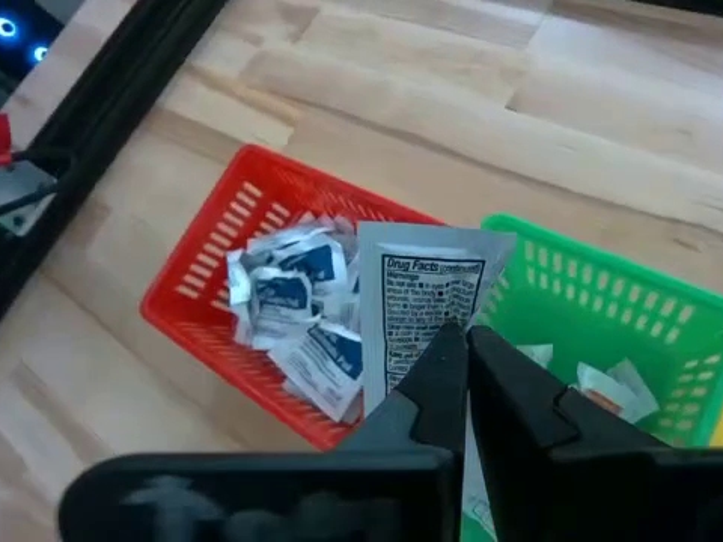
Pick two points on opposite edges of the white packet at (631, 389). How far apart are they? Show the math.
Real size ≈ 2.5 cm
Opposite edges: (619, 364), (645, 415)
Size in the image = √((645 - 619)² + (415 - 364)²) = 57 px
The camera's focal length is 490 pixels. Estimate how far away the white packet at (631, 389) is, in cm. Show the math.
Depth = focal length · real size / size in the image = 490 · 2.5 / 57 = 21.5 cm
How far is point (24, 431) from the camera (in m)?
0.338
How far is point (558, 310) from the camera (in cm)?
25.5
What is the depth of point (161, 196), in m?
0.375
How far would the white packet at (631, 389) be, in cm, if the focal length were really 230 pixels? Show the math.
Depth = focal length · real size / size in the image = 230 · 2.5 / 57 = 10.1 cm
